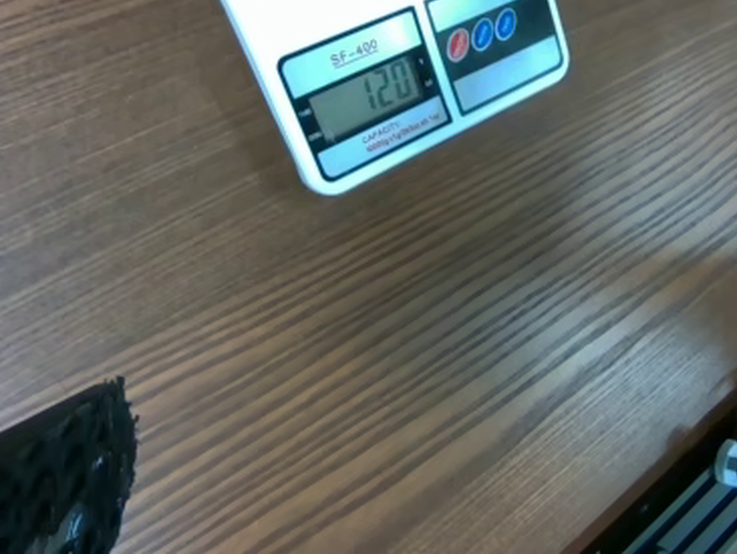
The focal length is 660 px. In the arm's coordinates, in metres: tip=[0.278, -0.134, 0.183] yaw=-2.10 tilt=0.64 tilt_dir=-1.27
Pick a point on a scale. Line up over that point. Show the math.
Scale: pixel (399, 37)
Spot straight below the gripper: (235, 273)
Gap right in the picture ≈ 0.065 m
Gap up in the picture ≈ 0.101 m
Picture right, in the arm's axes = (cos(yaw), sin(yaw)) = (cos(-2.10), sin(-2.10)) = (-0.505, -0.863)
Picture up, in the arm's axes = (-sin(yaw), cos(yaw)) = (0.863, -0.505)
Move = gap right · picture right + gap up · picture up = 0.065 · (-0.505, -0.863) + 0.101 · (0.863, -0.505) = (0.054, -0.107) m
New position = tip + move = (0.278, -0.134) + (0.054, -0.107) = (0.332, -0.241) m
Length of the move = √(0.054² + (-0.107)²) = 0.120 m
Lined up before the move (within 0.02 m)? 0.120 ≥ 0.02, so no
